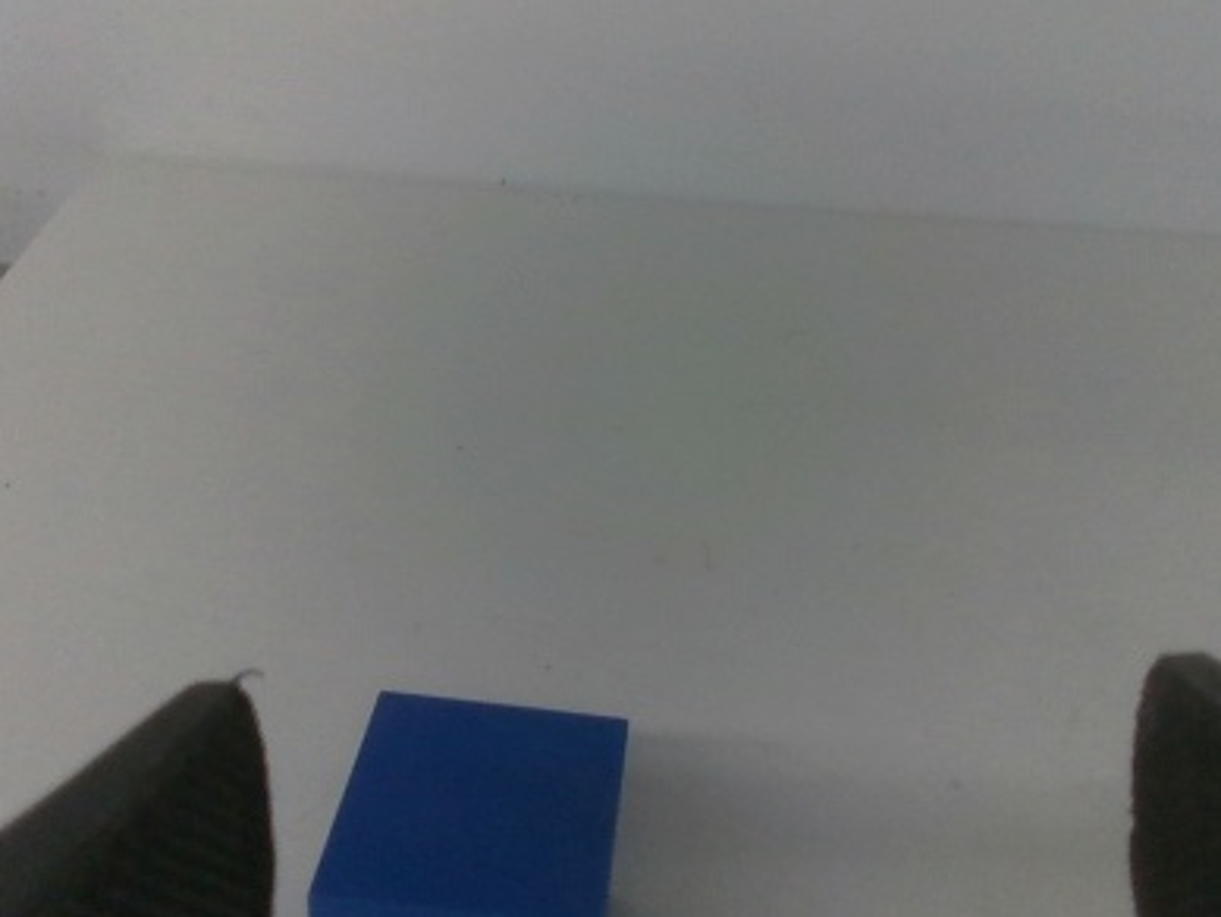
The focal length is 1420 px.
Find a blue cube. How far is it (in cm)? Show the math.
Location: (469, 833)
Edge pixels: (331, 829), (609, 861)
Span in the image = sqrt((609 - 331)^2 + (861 - 829)^2) = 280 px
Real span ≈ 5.0 cm
Distance = focal length * real span / span in the image = 1420 * 5.0 / 280 = 25.4 cm
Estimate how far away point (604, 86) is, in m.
0.600
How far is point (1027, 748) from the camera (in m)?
0.357
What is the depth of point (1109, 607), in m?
0.406
